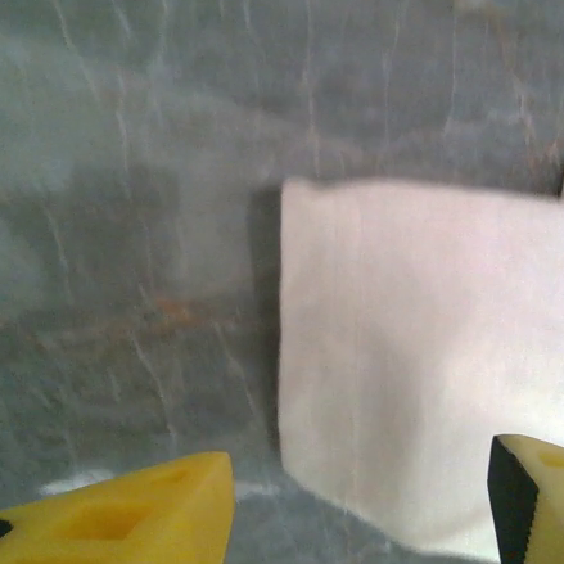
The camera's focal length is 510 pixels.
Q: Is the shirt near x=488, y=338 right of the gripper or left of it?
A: right
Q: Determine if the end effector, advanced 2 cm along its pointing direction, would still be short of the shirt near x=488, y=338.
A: yes
